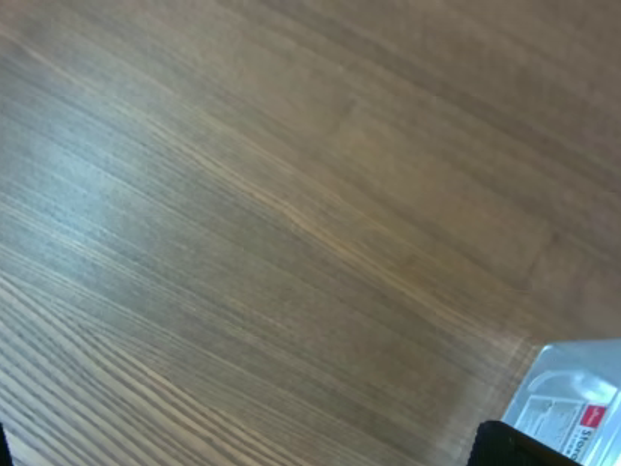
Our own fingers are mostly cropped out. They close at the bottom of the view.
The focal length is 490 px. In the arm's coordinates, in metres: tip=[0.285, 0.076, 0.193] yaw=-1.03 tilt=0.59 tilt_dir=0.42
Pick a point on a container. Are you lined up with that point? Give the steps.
Container: pixel (620, 399)
Spot straight below the gripper: (215, 371)
Gap right in the picture ≈ 0.187 m
Gap up in the picture ≈ -0.006 m
Picture right, in the arm's axes = (cos(yaw), sin(yaw)) = (cos(-1.03), sin(-1.03)) = (0.515, -0.857)
Picture up, in the arm's axes = (-sin(yaw), cos(yaw)) = (0.857, 0.515)
Move = gap right * picture right + gap up * picture up = 0.187 * (0.515, -0.857) + (-0.006) * (0.857, 0.515) = (0.091, -0.163) m
Goal = tip + move = (0.285, 0.076) + (0.091, -0.163) = (0.376, -0.087) m
Distance to move = sqrt(0.091^2 + (-0.163)^2) = 0.187 m
Lined up (within 0.02 m)? 0.187 >= 0.02, so no
